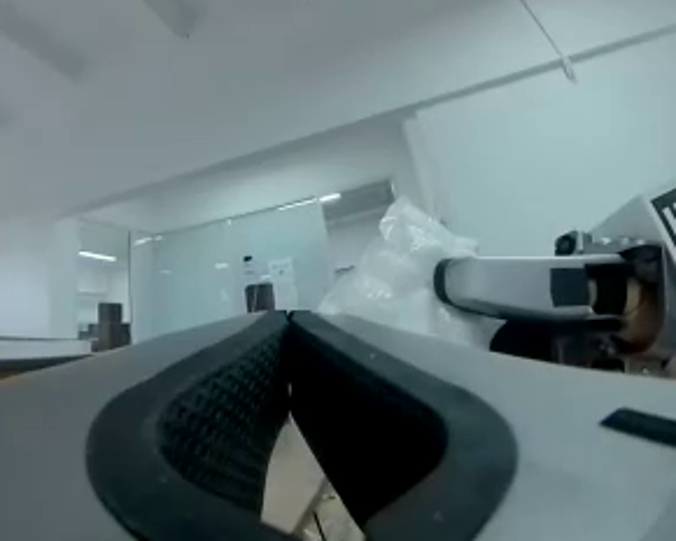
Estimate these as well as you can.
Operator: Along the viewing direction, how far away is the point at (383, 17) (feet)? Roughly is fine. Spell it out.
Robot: eight feet
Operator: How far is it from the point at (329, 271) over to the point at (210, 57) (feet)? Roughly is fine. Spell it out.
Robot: ten feet
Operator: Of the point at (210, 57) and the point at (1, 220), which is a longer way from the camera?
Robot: the point at (1, 220)
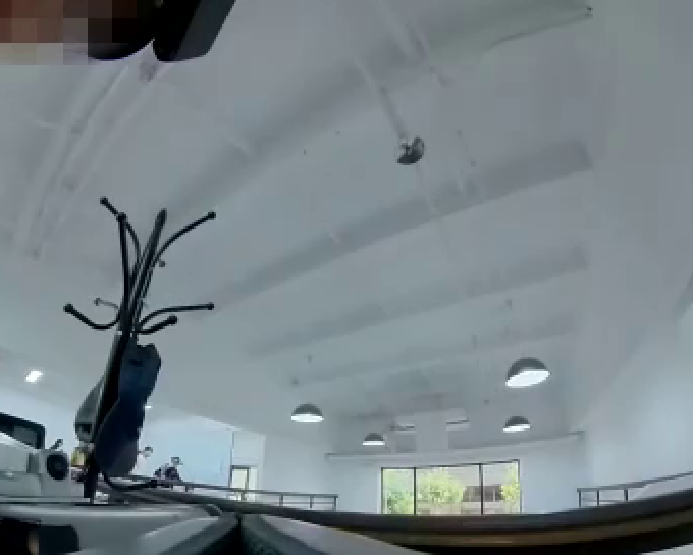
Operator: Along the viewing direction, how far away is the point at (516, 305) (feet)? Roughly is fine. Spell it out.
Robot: sixteen feet
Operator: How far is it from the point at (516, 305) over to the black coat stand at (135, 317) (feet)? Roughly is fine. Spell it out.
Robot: eighteen feet
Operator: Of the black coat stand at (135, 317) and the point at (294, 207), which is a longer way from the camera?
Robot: the point at (294, 207)
